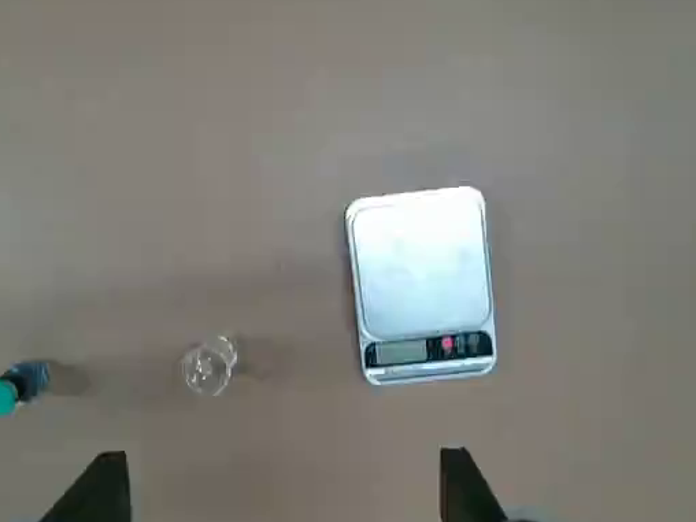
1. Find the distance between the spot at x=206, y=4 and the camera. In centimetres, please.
Roughly 56 centimetres.
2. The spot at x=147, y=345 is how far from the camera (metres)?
Maybe 0.59 metres.
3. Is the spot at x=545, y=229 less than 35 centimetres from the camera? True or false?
false
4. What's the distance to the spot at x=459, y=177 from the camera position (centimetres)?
That's 58 centimetres.
